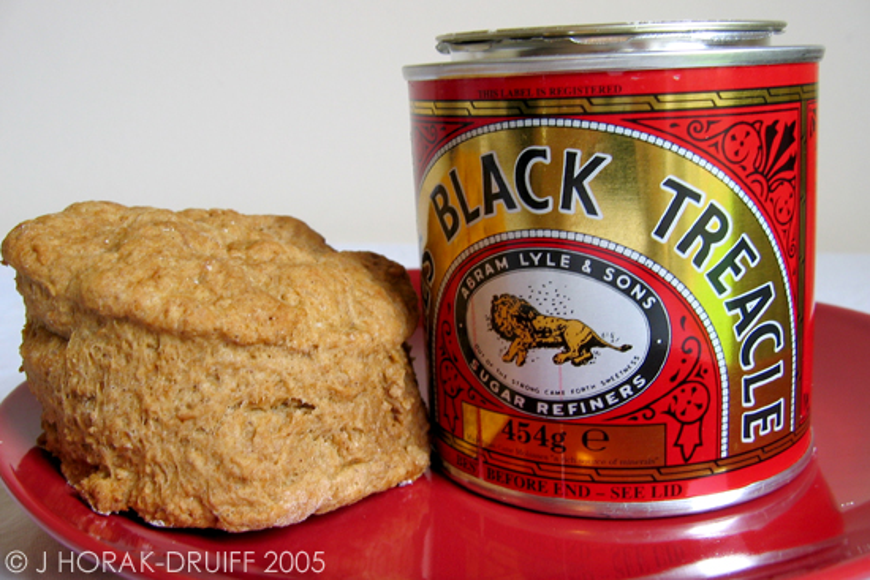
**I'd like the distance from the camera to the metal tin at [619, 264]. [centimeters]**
25.1 centimeters

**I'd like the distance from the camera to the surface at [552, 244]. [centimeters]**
25.3 centimeters

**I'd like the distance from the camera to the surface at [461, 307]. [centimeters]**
27.1 centimeters

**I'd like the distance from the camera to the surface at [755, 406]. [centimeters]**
26.6 centimeters

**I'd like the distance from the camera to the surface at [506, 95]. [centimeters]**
25.1 centimeters

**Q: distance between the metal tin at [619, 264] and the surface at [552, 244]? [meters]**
0.013 meters

